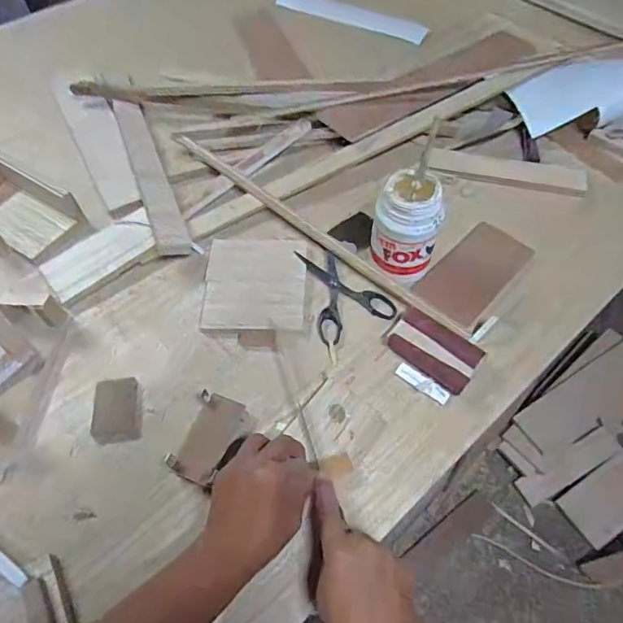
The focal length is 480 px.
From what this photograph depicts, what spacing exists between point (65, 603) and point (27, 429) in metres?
0.180

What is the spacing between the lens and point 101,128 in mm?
768

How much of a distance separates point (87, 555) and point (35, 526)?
0.062 meters

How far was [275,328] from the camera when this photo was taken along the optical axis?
1.880 feet

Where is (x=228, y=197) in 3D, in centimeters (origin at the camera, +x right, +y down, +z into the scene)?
(-11.9, -16.3, 67.8)

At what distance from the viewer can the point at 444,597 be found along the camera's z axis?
3.655 ft

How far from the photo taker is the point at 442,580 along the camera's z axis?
1.132 m

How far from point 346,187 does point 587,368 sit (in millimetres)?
985

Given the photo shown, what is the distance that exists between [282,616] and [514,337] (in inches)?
15.20

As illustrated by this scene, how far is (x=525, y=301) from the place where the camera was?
0.594 m

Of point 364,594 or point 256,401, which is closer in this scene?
point 364,594

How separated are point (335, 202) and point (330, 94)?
20.3cm

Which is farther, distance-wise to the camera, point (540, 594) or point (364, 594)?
point (540, 594)

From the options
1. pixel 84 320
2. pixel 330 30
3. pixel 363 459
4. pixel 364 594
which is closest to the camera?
pixel 364 594

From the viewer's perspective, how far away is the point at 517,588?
3.707 feet

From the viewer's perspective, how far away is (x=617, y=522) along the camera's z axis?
118.1 cm

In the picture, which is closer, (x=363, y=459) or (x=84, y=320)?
(x=363, y=459)

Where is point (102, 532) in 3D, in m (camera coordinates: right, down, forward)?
(-0.201, 0.212, 0.456)

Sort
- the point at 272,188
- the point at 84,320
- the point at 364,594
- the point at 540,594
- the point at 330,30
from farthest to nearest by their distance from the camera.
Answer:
the point at 540,594, the point at 330,30, the point at 272,188, the point at 84,320, the point at 364,594

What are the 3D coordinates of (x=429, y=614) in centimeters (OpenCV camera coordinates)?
(27.4, 70.2, 110.2)

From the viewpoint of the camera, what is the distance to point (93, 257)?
0.624m

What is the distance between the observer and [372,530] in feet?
1.479

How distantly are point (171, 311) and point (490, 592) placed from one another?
1.038 metres
